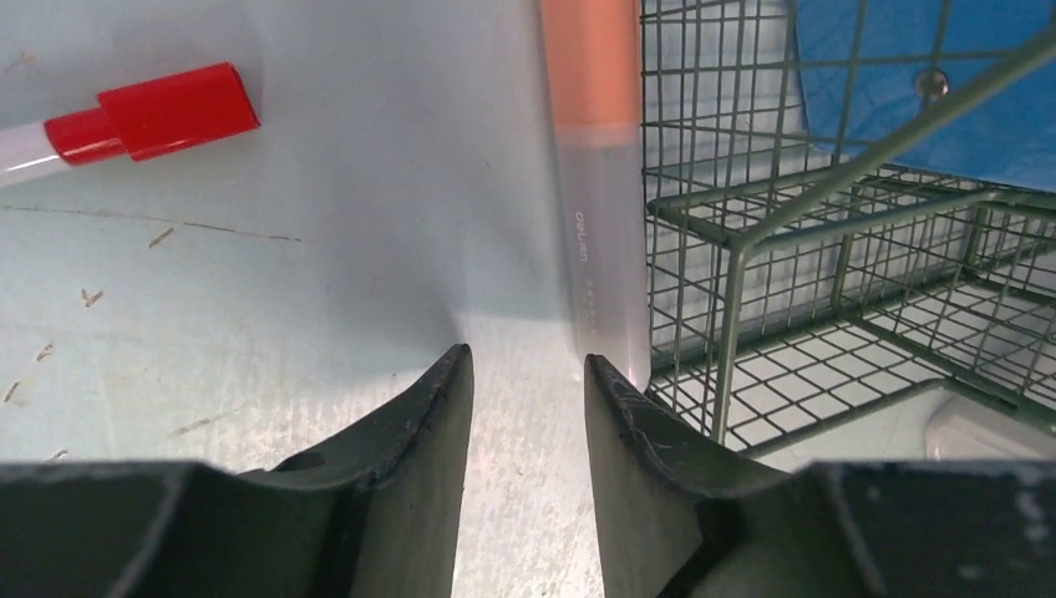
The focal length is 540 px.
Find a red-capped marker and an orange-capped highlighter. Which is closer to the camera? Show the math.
Red-capped marker: pixel (163, 115), depth: about 10.0 cm
Orange-capped highlighter: pixel (610, 289), depth: about 14.7 cm
Comparison: 10.0 < 14.7
Answer: red-capped marker
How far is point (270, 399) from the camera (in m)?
0.14
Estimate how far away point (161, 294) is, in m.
0.12
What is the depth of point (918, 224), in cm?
21.3
